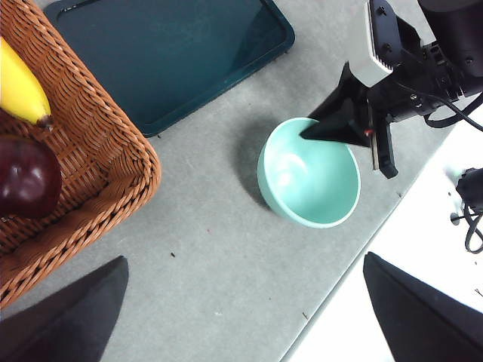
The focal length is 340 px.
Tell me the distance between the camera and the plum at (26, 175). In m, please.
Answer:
0.243 m
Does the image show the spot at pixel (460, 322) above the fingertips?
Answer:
no
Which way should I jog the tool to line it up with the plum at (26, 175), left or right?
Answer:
left
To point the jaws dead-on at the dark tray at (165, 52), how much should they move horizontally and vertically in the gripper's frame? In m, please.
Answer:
0.092 m left and 0.072 m up
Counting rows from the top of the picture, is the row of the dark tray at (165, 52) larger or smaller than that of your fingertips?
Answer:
smaller
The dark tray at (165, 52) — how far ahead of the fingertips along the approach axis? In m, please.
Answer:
0.305 m
